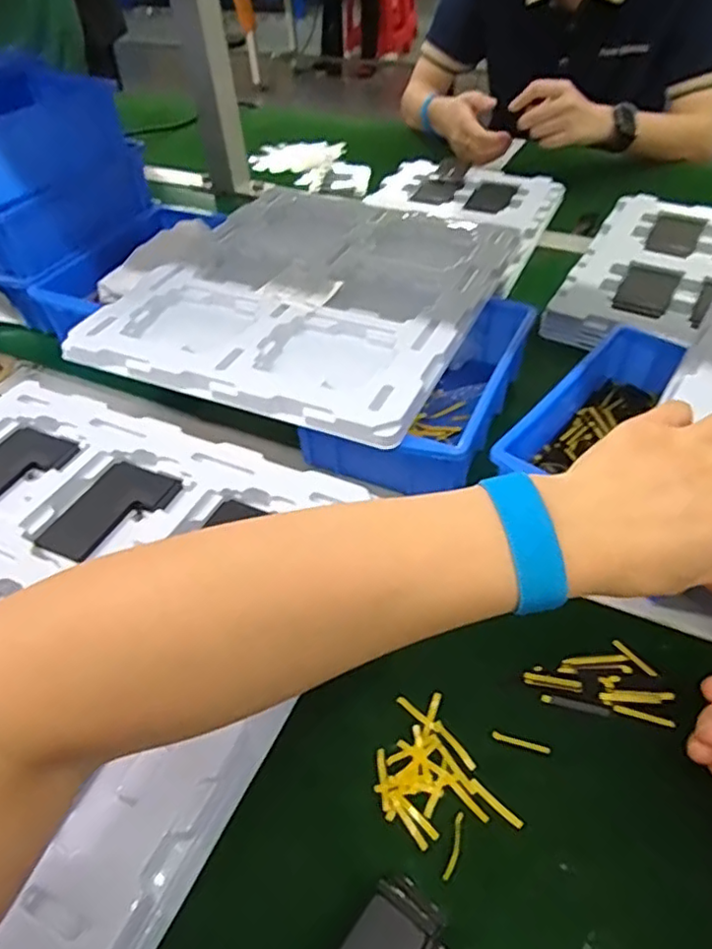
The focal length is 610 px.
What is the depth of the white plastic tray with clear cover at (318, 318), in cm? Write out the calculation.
Endpoints: (63, 355), (515, 235)
Real size ≈ 41.0 cm
Size in the image = sqrt((515 - 63)^2 + (355 - 235)^2) = 468 px
Depth = focal length * real size / size in the image = 610 * 41.0 / 468 = 53.4 cm
